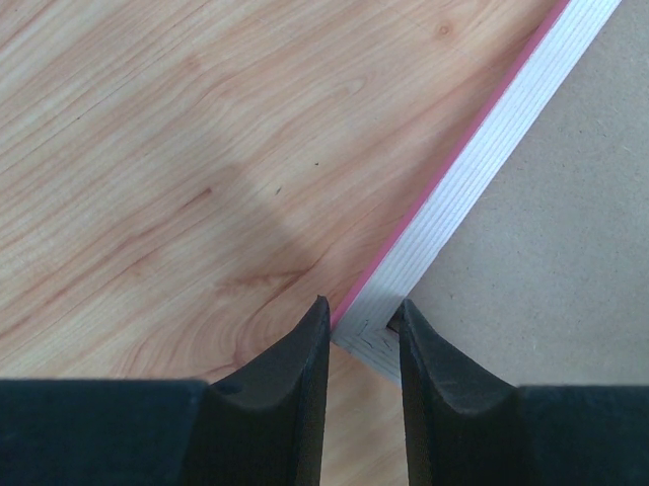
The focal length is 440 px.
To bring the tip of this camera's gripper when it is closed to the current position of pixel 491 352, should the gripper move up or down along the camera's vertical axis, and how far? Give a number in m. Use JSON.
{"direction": "down", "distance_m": 0.021}

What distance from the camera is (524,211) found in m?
0.150

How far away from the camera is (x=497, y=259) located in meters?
0.152

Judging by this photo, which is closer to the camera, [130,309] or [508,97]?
[508,97]

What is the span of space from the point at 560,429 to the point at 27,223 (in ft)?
0.582

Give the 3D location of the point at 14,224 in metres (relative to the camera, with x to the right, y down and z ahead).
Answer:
(-0.106, -0.006, 0.161)

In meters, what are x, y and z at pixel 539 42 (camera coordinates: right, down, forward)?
(0.071, -0.067, 0.138)

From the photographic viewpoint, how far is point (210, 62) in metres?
0.153

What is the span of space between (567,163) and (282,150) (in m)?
0.101

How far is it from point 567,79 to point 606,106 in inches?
0.69

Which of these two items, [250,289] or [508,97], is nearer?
[508,97]

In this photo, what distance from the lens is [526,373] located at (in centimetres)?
15.6

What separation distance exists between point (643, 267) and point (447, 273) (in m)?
0.074

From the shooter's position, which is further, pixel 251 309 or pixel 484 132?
pixel 251 309

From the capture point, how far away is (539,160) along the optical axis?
0.148 meters

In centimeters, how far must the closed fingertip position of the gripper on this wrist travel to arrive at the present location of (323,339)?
4.2

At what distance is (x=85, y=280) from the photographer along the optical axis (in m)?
0.163

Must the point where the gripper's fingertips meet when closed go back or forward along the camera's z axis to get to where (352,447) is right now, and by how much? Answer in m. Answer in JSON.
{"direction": "forward", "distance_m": 0.020}

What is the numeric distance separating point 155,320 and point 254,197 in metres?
0.057

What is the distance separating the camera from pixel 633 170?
14.7cm

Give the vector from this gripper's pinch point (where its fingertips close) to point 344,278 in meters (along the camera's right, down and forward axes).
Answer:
(-0.007, -0.007, 0.013)

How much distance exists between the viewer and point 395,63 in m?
0.152

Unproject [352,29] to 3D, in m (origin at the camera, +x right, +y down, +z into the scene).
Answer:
(0.010, -0.074, 0.151)

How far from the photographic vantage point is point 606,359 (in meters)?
0.154

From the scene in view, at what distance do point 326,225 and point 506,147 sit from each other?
0.222 feet
